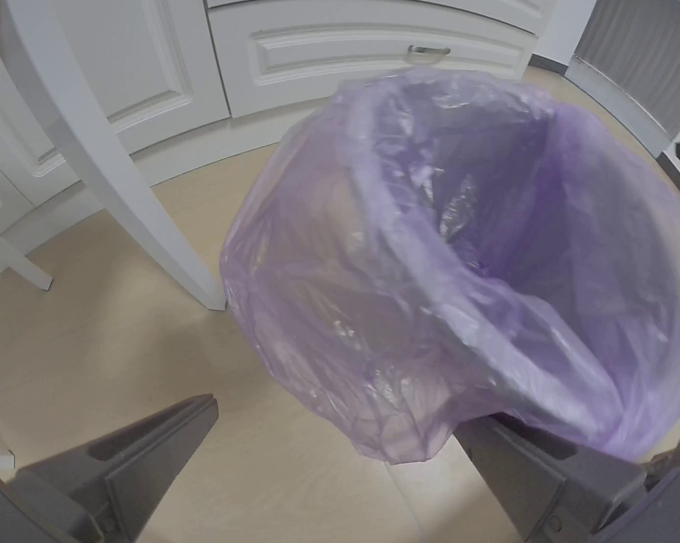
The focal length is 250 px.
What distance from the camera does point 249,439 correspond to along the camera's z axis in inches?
9.18

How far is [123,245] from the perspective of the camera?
336mm

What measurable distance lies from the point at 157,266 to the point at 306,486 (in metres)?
0.353

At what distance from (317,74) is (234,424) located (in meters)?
0.531

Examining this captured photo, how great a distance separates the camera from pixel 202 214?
37.3 centimetres

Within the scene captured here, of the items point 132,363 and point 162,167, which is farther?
point 162,167

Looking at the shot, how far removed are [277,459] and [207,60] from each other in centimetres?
52.3

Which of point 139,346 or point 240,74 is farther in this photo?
point 240,74

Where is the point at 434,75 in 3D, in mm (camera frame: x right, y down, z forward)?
(59, -120, 127)

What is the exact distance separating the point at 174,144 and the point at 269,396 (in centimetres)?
42.6

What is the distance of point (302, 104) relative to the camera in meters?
0.414

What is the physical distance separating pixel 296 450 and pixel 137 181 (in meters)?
0.285

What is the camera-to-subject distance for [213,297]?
271 mm

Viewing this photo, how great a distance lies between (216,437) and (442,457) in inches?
10.01

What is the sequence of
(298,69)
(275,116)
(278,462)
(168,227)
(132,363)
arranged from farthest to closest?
(275,116) > (298,69) > (132,363) > (278,462) > (168,227)

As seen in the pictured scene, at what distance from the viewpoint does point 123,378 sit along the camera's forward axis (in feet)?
0.803

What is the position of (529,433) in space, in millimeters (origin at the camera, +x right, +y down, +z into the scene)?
(54, 46, 54)

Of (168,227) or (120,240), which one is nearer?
(168,227)

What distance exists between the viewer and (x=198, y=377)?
260 millimetres

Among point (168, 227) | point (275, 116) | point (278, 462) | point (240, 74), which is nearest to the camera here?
point (168, 227)

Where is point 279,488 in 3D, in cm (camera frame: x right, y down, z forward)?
(-6.1, 22.9, 21.0)

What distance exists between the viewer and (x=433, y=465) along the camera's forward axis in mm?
229

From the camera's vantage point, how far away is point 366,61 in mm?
382
